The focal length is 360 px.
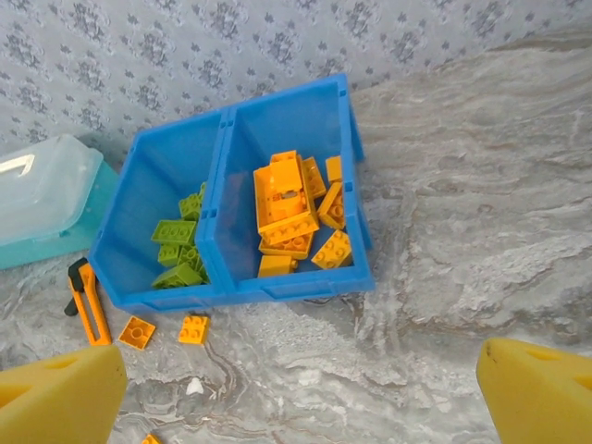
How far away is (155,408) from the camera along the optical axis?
0.40 meters

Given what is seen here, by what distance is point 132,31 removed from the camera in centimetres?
50.0

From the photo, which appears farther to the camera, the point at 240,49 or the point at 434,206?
the point at 240,49

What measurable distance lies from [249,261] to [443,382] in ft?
0.77

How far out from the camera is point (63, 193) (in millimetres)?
516

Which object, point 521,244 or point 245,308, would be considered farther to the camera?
point 245,308

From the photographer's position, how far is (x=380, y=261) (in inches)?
15.92

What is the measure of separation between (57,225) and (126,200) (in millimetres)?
148

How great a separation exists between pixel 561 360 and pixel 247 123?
1.460 feet

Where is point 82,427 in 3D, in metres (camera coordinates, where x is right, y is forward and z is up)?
(-0.046, 0.077, -0.044)

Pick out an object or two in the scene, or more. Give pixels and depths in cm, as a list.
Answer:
- orange legos (287, 208): 41.8 cm

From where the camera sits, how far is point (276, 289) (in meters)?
0.37

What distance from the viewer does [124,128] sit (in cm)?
63.3

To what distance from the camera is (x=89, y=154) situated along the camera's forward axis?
57.5 centimetres

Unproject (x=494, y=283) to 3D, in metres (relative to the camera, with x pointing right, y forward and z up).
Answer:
(0.193, 0.351, -0.060)

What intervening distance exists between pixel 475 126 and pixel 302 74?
0.27 meters

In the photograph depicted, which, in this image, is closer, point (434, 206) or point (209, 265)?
point (209, 265)

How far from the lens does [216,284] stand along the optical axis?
0.38 meters
